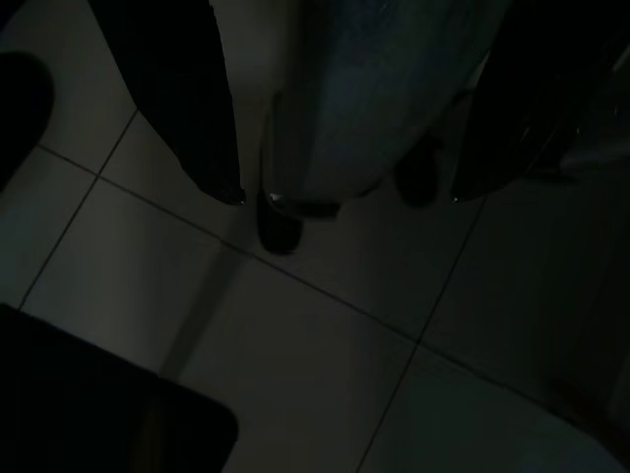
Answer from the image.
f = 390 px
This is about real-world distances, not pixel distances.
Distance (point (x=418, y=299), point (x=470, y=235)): 5.5 inches
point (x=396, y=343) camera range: 25.1 inches
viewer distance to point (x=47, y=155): 23.4 inches
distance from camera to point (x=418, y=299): 25.3 inches
